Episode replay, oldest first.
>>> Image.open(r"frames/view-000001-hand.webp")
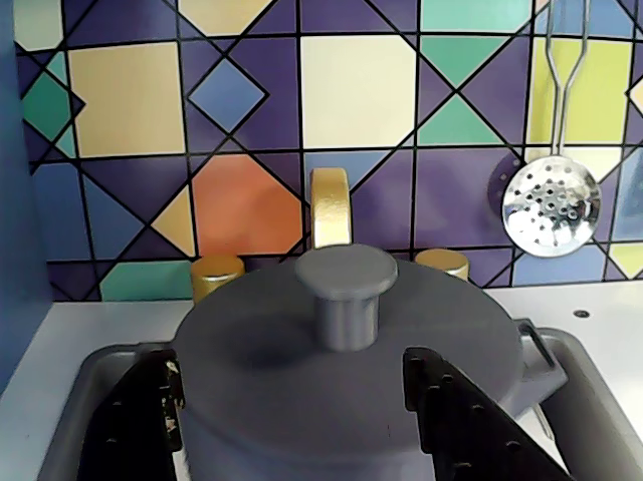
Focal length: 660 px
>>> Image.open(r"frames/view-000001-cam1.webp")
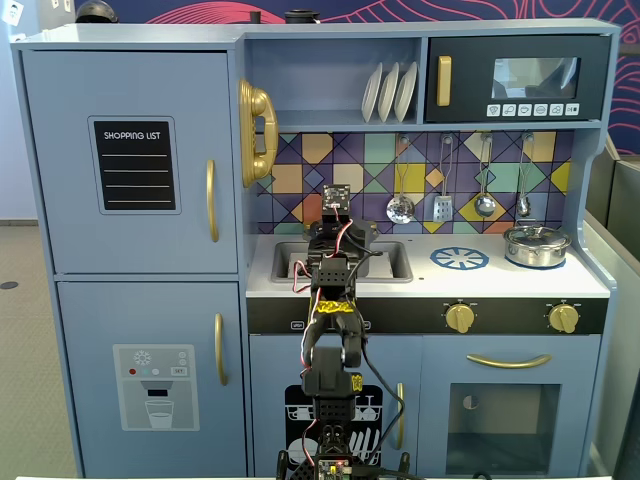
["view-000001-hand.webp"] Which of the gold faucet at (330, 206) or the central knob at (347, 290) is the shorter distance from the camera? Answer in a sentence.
From the camera's viewpoint, the closer of the gold faucet at (330, 206) and the central knob at (347, 290) is the central knob.

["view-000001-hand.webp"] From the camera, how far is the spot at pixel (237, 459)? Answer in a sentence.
Along the camera's viewing axis, the spot at pixel (237, 459) is 135 mm out.

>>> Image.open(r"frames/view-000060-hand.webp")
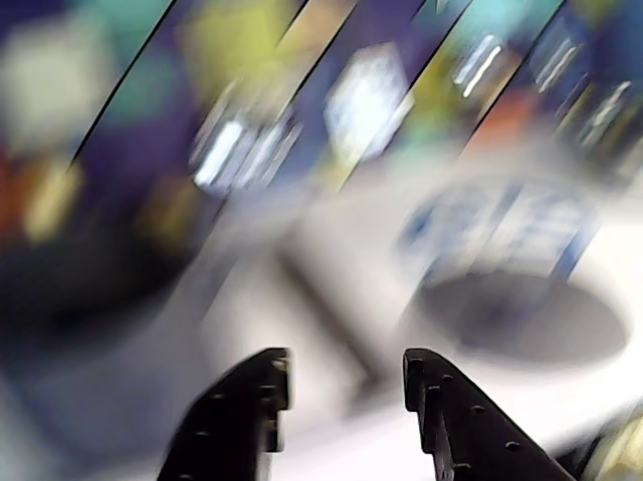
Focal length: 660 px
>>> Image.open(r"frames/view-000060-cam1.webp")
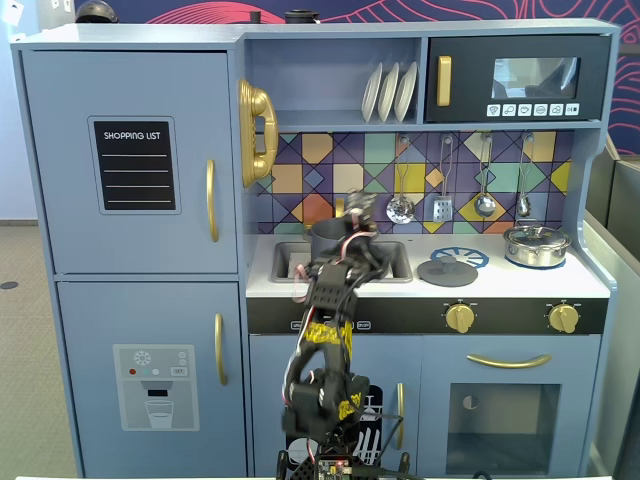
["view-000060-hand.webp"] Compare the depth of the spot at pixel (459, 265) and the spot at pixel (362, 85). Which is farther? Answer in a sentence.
Given the spot at pixel (459, 265) and the spot at pixel (362, 85), the farther one from the lens is the spot at pixel (362, 85).

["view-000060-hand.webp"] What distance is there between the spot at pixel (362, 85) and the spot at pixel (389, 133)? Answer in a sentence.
The vector from the spot at pixel (362, 85) to the spot at pixel (389, 133) has a length of 40 mm.

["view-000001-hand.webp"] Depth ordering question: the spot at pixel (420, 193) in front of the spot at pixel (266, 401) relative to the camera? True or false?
false

